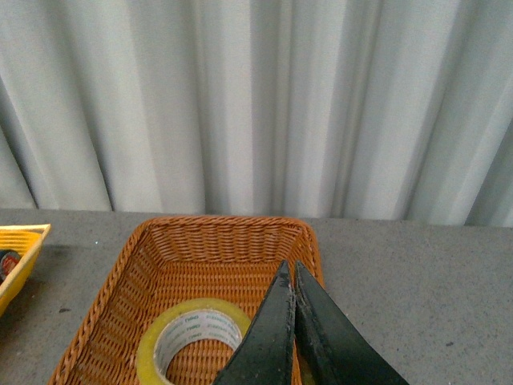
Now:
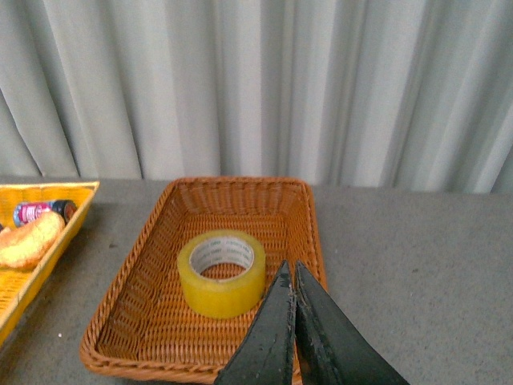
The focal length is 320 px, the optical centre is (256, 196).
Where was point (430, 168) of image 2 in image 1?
[453, 198]
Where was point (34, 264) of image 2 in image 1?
out of view
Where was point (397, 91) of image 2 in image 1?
[418, 111]
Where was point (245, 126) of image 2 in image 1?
[233, 150]
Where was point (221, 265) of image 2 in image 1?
[201, 343]
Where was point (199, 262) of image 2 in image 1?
[171, 345]
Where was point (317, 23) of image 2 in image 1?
[320, 27]
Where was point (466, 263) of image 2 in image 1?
out of view
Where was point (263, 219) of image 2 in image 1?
[255, 269]
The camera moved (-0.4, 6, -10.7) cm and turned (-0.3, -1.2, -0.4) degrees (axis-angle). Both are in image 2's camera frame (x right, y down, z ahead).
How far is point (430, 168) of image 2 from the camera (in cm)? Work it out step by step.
In image 1: (453, 198)
Lens distortion: small
Corrected for the turn = (453, 198) rotated by (0.3, 1.2, 0.4) degrees = (462, 198)
Shift in x = 462 − 430 = 32 px
Pixels from centre = 462 − 256 = 206 px
Depth = (focal length × move right − pixels from centre × move ahead) ÷ shift = (320 × (-0.4) − 206 × (-10.7)) ÷ 32 = (-128 − (-2204.2)) ÷ 32 = 2076.2 ÷ 32 = 64.9 cm
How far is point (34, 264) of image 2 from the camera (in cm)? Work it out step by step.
In image 1: out of view, so can't triangulate
Depth by eye ≈ 45.2 cm
